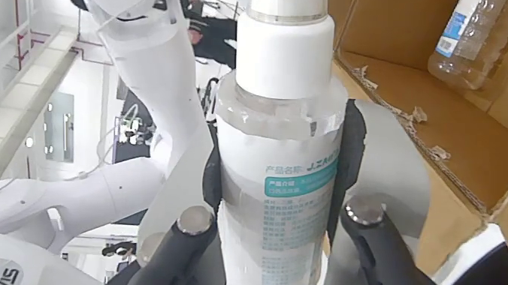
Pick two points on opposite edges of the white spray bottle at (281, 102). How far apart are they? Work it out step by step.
Real size ~ 3.6 cm
Edges: (218, 93), (344, 112)
Apparent size = sqrt((344 - 218)**2 + (112 - 93)**2) = 127 px
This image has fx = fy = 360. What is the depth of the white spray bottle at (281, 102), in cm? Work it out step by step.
Depth = focal length * real size / apparent size = 360 * 3.6 / 127 = 10.2 cm
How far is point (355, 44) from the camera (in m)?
0.448
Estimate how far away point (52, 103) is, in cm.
677.7
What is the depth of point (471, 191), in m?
0.240
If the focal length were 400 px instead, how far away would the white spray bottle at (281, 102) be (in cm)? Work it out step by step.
Depth = focal length * real size / apparent size = 400 * 3.6 / 127 = 11.3 cm
